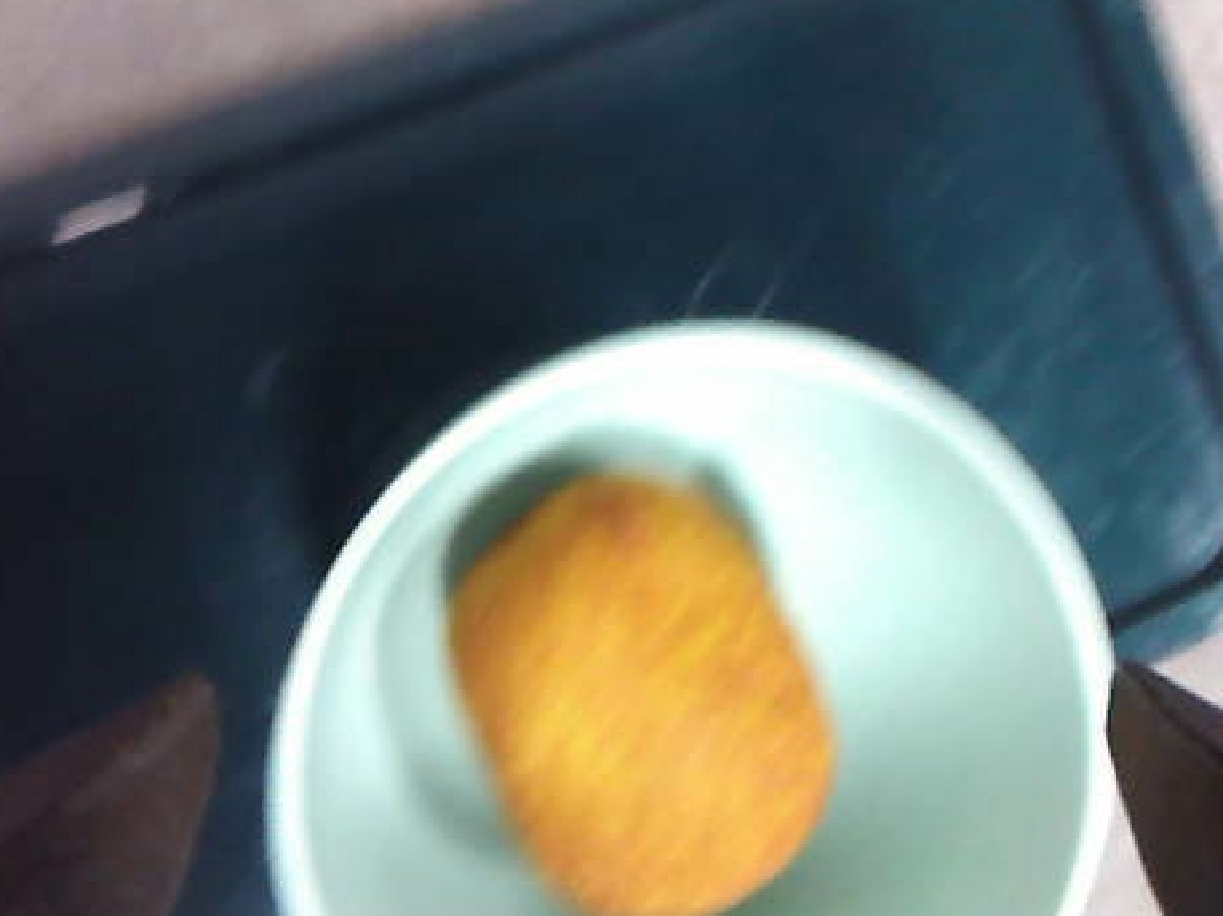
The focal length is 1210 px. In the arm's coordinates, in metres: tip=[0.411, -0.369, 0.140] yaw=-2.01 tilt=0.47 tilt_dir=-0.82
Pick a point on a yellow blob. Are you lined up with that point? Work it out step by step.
Yellow blob: pixel (631, 671)
Spot straight below the gripper: (601, 638)
Gap right in the image ≈ 0.005 m
Gap up in the image ≈ -0.005 m
Image right, in the arm's axes = (cos(yaw), sin(yaw)) = (cos(-2.01), sin(-2.01)) = (-0.425, -0.905)
Image up, in the arm's axes = (-sin(yaw), cos(yaw)) = (0.905, -0.425)
Move = gap right * image right + gap up * image up = 0.005 * (-0.425, -0.905) + (-0.005) * (0.905, -0.425) = (-0.007, -0.002) m
New position = tip + move = (0.411, -0.369) + (-0.007, -0.002) = (0.404, -0.371) m
Distance to move = sqrt((-0.007)^2 + (-0.002)^2) = 0.007 m
Lined up (within 0.02 m)? 0.007 < 0.02, so yes
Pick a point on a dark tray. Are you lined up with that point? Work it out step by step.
Dark tray: pixel (102, 404)
Spot straight below the gripper: (601, 638)
Gap right in the image ≈ -0.081 m
Gap up in the image ≈ 0.037 m
Image right, in the arm's axes = (cos(yaw), sin(yaw)) = (cos(-2.01), sin(-2.01)) = (-0.425, -0.905)
Image up, in the arm's axes = (-sin(yaw), cos(yaw)) = (0.905, -0.425)
Move = gap right * image right + gap up * image up = -0.081 * (-0.425, -0.905) + 0.037 * (0.905, -0.425) = (0.068, 0.058) m
New position = tip + move = (0.411, -0.369) + (0.068, 0.058) = (0.479, -0.311) m
Distance to move = sqrt(0.068^2 + 0.058^2) = 0.089 m
Lined up (within 0.02 m)? 0.089 >= 0.02, so no
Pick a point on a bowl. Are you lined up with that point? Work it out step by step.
Bowl: pixel (922, 556)
Spot straight below the gripper: (601, 638)
Gap right in the image ≈ 0.054 m
Gap up in the image ≈ 0.011 m
Image right, in the arm's axes = (cos(yaw), sin(yaw)) = (cos(-2.01), sin(-2.01)) = (-0.425, -0.905)
Image up, in the arm's axes = (-sin(yaw), cos(yaw)) = (0.905, -0.425)
Move = gap right * image right + gap up * image up = 0.054 * (-0.425, -0.905) + 0.011 * (0.905, -0.425) = (-0.013, -0.054) m
New position = tip + move = (0.411, -0.369) + (-0.013, -0.054) = (0.398, -0.423) m
Distance to move = sqrt((-0.013)^2 + (-0.054)^2) = 0.056 m
Lined up (within 0.02 m)? 0.056 >= 0.02, so no
